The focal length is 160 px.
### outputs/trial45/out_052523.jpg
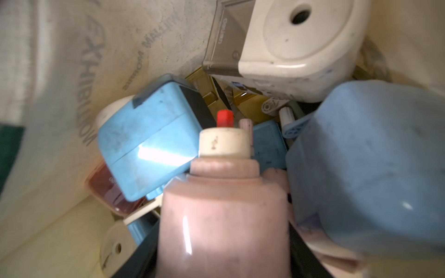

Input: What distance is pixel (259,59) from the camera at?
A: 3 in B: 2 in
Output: A
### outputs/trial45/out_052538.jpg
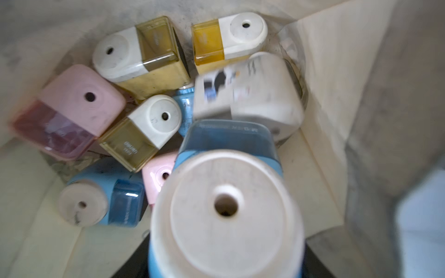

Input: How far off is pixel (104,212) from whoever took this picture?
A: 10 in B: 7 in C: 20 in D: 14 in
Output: B
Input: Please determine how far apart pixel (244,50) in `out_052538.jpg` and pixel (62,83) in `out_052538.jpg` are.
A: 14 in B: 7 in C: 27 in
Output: B
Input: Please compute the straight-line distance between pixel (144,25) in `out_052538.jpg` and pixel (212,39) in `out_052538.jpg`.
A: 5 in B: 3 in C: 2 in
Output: B
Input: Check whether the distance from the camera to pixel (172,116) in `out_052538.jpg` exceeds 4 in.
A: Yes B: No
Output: A
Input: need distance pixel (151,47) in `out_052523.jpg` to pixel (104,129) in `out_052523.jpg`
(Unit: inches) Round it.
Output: 3 in
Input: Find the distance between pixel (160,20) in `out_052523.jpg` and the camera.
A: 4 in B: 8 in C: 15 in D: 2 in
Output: A
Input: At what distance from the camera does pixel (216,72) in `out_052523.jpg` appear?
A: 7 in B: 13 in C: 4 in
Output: C
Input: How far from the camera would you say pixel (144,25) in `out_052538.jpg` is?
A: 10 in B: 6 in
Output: B
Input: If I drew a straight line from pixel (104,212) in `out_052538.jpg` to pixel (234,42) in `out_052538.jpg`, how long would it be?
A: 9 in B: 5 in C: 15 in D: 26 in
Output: A
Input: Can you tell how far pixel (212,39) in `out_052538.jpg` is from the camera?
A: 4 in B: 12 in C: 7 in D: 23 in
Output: C
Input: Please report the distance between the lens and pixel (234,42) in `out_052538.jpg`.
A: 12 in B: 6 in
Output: B
